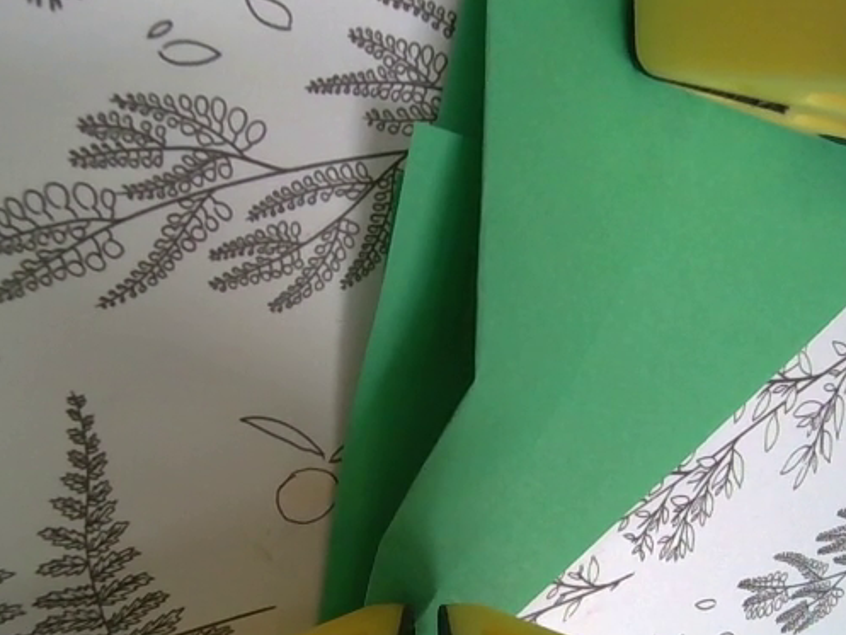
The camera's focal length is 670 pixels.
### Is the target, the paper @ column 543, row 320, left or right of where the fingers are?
Right!

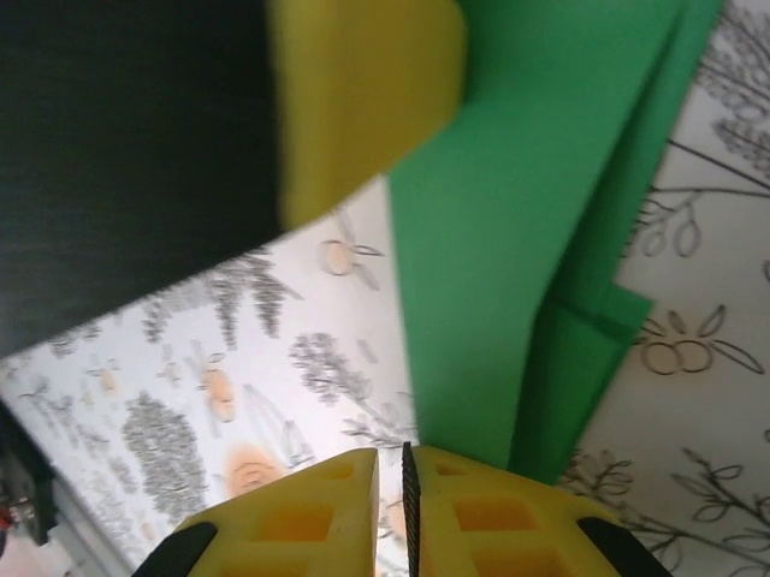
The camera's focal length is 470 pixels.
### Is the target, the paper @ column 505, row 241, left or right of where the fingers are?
Right!

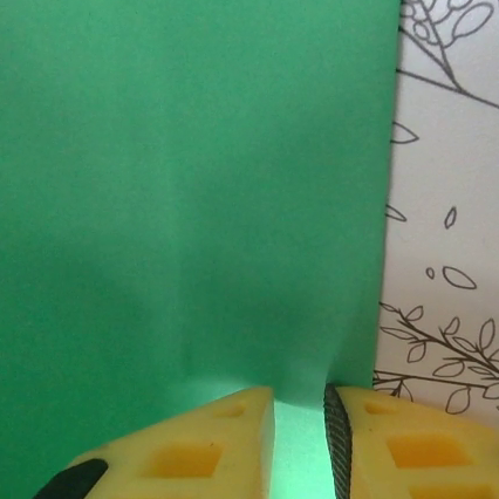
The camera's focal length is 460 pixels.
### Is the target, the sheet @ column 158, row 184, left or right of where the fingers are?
Left!

